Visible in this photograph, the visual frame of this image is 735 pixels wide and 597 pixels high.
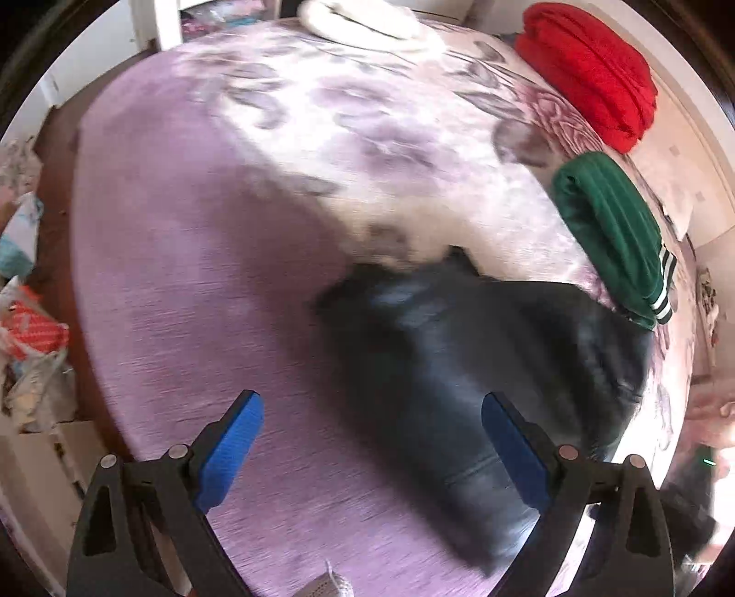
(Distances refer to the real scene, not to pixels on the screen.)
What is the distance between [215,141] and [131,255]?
166 millimetres

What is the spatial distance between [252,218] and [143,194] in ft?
0.489

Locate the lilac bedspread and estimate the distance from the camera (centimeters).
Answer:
[192, 284], 20.9 centimeters

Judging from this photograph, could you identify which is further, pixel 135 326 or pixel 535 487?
pixel 135 326

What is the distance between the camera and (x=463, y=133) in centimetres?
34.4

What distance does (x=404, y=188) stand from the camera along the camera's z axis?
28.4cm

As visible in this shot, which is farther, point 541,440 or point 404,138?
point 404,138

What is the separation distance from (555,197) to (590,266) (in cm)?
12.1

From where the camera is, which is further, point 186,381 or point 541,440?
point 186,381

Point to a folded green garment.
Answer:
(611,233)

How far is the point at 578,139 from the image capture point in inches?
18.50

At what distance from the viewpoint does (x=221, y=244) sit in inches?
8.79

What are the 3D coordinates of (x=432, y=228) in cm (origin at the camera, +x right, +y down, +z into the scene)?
(6.7, -8.8, 27.7)

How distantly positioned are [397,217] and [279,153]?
152mm

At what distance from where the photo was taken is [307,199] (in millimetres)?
255

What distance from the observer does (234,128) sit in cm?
26.6

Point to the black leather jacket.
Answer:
(483, 367)

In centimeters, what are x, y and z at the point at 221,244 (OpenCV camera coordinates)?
(-13.0, -6.2, 22.3)

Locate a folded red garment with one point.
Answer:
(593, 69)

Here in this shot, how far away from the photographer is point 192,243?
21.8cm

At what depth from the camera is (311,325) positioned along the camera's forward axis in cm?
22.5
